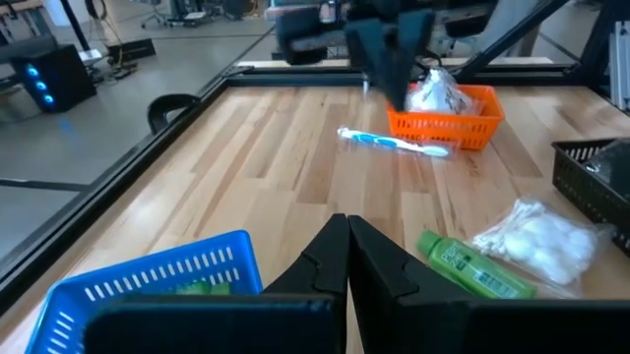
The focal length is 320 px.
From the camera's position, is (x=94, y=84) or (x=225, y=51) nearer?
(x=94, y=84)

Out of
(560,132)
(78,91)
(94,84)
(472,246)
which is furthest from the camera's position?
(94,84)

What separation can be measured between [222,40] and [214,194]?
4995 millimetres

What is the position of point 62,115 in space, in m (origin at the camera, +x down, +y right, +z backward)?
(-0.600, -2.377, -2.943)

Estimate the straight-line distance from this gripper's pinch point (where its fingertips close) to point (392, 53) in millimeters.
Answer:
214

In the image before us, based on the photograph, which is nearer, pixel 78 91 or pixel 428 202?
pixel 428 202

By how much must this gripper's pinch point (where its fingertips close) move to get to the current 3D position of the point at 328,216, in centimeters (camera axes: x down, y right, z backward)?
(2.4, 0.3, -26.2)

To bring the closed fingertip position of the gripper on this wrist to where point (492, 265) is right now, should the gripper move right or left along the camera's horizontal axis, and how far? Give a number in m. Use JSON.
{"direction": "right", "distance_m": 0.140}

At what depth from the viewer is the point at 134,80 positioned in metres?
3.624

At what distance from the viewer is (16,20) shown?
9.818ft

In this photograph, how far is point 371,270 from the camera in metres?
0.072

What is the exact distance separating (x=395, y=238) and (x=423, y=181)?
0.110 meters

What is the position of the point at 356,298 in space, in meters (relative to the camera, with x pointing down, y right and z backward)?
(0.032, 0.011, -0.087)

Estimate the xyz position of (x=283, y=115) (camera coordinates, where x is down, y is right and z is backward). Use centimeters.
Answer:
(-12.1, -6.2, -60.2)

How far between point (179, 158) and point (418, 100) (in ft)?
1.236

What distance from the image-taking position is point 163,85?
134.99 inches

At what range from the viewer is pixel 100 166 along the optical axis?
2.158m

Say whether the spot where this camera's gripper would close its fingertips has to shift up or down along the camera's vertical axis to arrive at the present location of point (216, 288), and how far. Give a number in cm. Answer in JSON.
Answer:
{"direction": "down", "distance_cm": 7.7}

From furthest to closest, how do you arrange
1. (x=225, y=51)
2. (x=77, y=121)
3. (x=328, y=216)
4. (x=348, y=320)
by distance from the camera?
(x=225, y=51) → (x=77, y=121) → (x=328, y=216) → (x=348, y=320)

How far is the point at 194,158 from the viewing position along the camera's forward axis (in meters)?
0.497

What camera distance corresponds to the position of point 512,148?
0.457m

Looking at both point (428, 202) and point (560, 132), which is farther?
point (560, 132)

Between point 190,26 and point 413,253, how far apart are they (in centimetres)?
610.8

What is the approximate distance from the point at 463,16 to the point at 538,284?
24.3cm

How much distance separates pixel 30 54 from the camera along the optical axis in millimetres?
2806

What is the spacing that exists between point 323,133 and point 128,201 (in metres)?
0.304

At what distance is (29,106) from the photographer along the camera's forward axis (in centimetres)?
317.4
